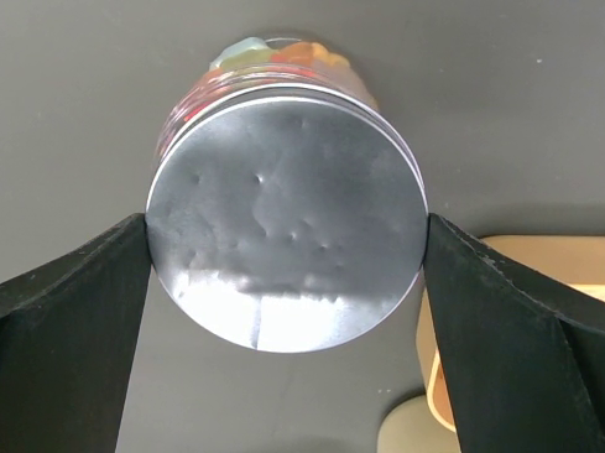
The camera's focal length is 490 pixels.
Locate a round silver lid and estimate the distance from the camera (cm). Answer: (283,218), 13.6 cm
